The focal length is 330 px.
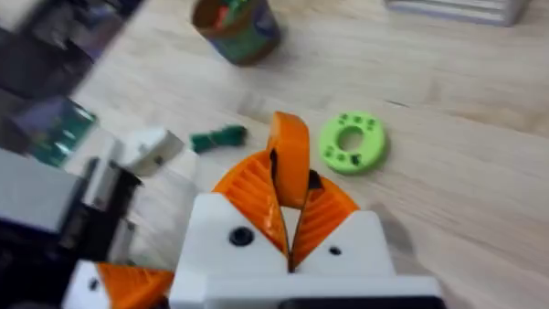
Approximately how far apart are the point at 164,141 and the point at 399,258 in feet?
0.897

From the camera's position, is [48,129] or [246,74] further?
[48,129]

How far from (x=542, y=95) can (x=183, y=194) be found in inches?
19.57

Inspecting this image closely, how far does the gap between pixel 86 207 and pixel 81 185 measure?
2.5cm

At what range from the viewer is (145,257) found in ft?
1.703

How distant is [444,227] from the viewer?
34.6 centimetres

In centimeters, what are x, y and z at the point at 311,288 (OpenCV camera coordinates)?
(1.2, 4.2, 10.6)

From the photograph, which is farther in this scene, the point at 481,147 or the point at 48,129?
the point at 48,129

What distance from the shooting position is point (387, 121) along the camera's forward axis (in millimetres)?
434

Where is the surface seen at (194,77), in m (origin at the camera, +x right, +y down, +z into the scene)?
(-0.162, -0.156, 0.676)

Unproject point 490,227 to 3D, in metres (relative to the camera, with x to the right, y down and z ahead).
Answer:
(0.215, 0.072, 0.326)

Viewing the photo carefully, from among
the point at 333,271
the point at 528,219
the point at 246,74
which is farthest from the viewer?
the point at 246,74

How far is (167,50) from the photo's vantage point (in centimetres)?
77.0

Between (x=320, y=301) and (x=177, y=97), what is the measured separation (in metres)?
0.625

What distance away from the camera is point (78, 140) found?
0.761 meters

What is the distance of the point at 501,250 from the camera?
12.34 inches

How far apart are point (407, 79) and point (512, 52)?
0.404 feet

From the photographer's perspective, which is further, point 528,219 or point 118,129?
point 118,129

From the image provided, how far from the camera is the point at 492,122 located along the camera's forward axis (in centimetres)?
37.2

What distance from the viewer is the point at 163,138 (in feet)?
1.117

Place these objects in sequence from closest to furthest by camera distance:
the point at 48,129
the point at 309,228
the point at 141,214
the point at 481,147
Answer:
1. the point at 309,228
2. the point at 481,147
3. the point at 141,214
4. the point at 48,129

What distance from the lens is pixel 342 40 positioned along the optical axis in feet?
1.767

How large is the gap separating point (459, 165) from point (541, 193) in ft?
0.255
